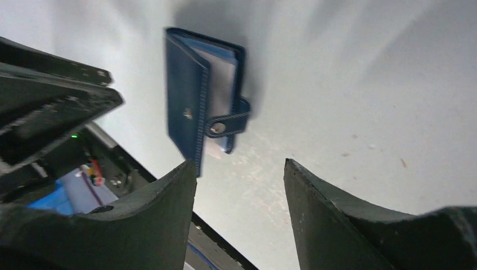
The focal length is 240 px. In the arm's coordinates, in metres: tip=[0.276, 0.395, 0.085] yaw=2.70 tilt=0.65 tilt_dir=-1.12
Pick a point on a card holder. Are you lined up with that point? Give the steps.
Card holder: pixel (207, 106)
Going straight down, the gripper lands at: (280, 124)
Offset right in the picture ≈ -0.037 m
Offset up in the picture ≈ 0.024 m
Picture right, in the arm's axes = (cos(yaw), sin(yaw)) = (cos(2.70), sin(2.70)) = (-0.904, 0.427)
Picture up, in the arm's axes = (-sin(yaw), cos(yaw)) = (-0.427, -0.904)
Move = offset right · picture right + offset up · picture up = -0.037 · (-0.904, 0.427) + 0.024 · (-0.427, -0.904) = (0.023, -0.037) m
New position = tip + move = (0.276, 0.395) + (0.023, -0.037) = (0.299, 0.358) m
Length of the move = √(0.023² + (-0.037)²) = 0.044 m
Lined up (within 0.02 m)? 0.044 ≥ 0.02, so no
